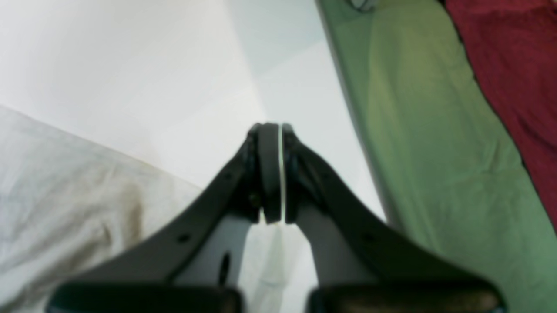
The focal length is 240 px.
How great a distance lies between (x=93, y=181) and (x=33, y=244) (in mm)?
59

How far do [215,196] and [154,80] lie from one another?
20.9cm

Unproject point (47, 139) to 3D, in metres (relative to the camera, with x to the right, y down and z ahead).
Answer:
(-0.197, -0.015, 0.200)

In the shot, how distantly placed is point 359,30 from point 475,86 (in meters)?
0.17

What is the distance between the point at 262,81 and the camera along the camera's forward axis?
0.26m

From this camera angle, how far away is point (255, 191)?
0.325ft

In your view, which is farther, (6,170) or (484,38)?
(484,38)

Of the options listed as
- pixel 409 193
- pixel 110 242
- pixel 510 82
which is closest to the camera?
pixel 110 242

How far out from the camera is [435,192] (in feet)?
0.82

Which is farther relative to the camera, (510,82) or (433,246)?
(510,82)

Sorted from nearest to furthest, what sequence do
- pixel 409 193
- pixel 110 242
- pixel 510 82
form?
pixel 110 242 < pixel 409 193 < pixel 510 82

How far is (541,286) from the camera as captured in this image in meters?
0.24

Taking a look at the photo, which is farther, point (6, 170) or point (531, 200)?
point (531, 200)

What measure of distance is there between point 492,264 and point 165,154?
33.7cm

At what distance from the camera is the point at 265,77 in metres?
0.26

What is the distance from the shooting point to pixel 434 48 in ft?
1.03

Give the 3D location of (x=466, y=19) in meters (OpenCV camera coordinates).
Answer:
(0.270, -0.198, 0.340)

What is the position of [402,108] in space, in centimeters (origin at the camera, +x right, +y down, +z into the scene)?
(14.2, -5.6, 27.4)

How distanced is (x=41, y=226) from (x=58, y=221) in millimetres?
12

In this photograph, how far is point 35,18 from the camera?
0.758 feet

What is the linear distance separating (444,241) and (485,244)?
4.9cm

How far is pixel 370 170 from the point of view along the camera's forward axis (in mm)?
245

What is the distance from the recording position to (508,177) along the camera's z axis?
27.2cm
